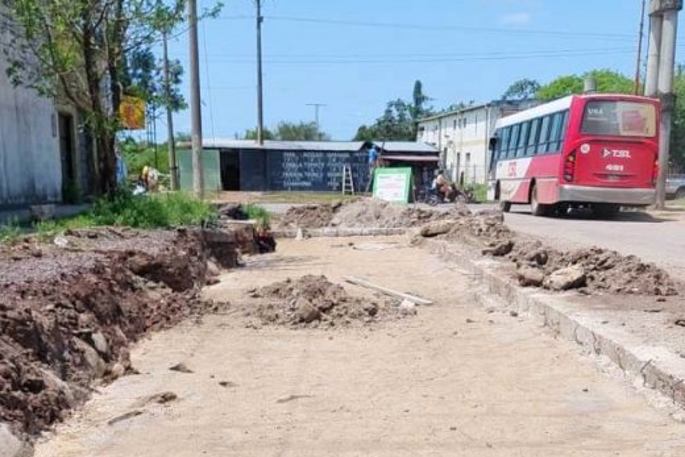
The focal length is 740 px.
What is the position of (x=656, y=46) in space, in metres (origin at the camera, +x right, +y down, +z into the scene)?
(9.22, -5.33, 21.90)

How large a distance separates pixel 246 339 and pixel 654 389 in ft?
12.1

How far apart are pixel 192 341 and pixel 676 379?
166 inches

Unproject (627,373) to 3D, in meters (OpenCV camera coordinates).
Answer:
(1.91, 0.97, 5.03)

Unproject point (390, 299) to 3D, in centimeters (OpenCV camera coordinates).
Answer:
(57, 84, 884)

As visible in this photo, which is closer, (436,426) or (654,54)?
(436,426)

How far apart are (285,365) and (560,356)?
7.11 ft

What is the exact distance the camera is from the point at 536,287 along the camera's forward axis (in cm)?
779

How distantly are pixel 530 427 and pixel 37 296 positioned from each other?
12.5ft

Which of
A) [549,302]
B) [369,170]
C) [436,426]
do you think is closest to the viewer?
[436,426]

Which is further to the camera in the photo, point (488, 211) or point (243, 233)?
point (488, 211)

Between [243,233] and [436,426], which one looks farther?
[243,233]

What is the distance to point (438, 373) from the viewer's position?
561 centimetres

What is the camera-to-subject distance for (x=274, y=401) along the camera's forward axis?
498 cm

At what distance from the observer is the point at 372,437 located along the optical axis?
4200 mm

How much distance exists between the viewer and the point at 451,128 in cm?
6044

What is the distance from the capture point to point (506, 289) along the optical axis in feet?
27.0

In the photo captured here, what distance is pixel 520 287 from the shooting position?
7.89 meters

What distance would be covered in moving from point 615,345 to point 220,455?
2.90m

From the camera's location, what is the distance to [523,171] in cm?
2268

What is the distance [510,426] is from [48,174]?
54.2 ft

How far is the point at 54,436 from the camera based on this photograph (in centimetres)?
426

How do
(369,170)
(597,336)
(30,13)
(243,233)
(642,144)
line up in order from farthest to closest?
1. (369,170)
2. (642,144)
3. (243,233)
4. (30,13)
5. (597,336)
